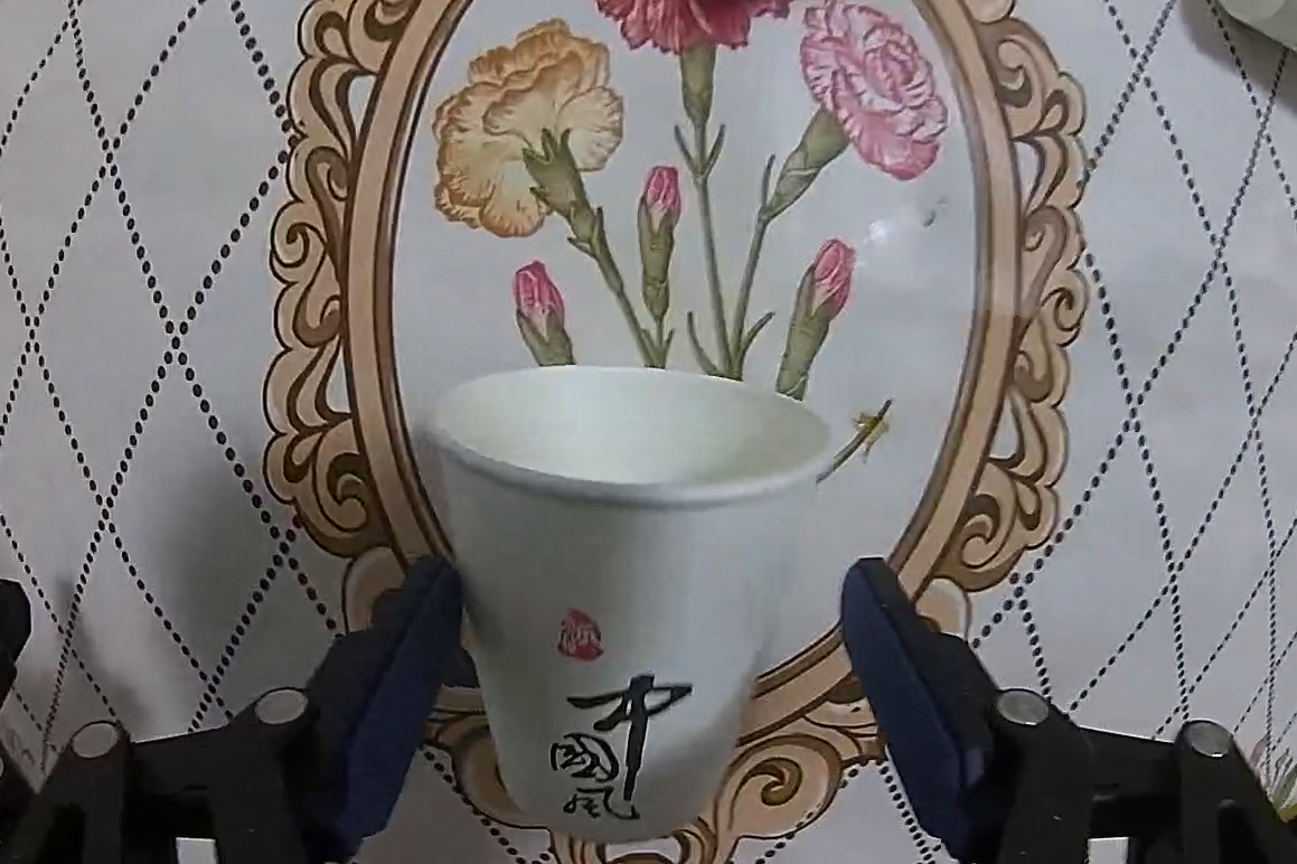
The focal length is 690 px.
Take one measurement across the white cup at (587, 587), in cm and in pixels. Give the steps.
Actual size ~ 5.6 cm
Edge pixels: (452, 546), (767, 642)
Size in pixels = sqrt((767 - 452)**2 + (642 - 546)**2) = 329 px
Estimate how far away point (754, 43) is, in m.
0.15
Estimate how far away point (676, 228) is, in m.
0.15
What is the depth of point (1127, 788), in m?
0.06
